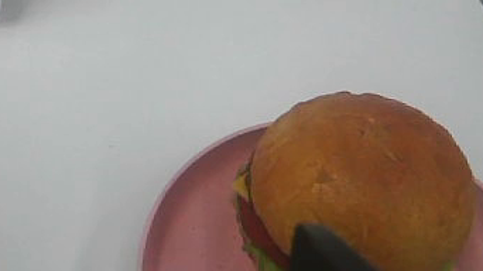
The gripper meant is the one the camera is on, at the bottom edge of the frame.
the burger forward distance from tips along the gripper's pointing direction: 169mm.
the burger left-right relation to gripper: Right.
